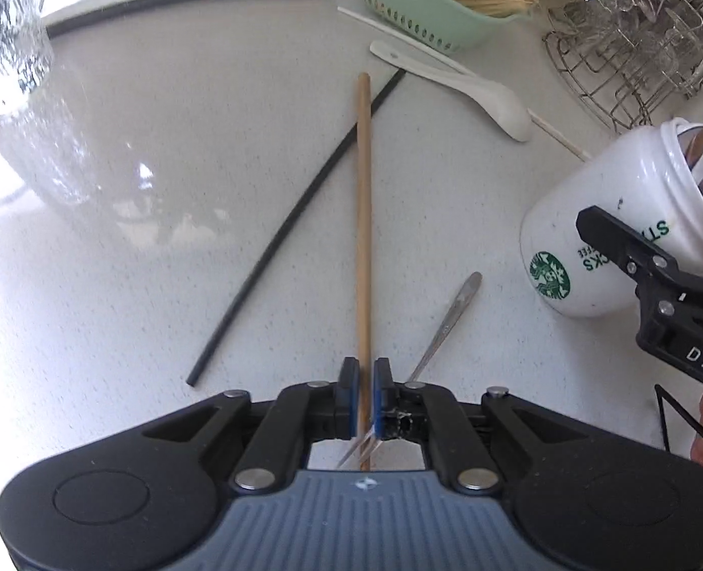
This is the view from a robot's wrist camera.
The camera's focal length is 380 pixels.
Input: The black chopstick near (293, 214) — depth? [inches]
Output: 7.9 in.
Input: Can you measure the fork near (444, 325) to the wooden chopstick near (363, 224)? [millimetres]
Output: 72 mm.
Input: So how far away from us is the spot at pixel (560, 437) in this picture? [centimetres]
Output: 7.4 cm.
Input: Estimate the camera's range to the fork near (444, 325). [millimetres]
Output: 205 mm.
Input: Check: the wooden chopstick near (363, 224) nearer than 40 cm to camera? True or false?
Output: True.
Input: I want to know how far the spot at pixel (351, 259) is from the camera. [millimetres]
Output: 205 mm.
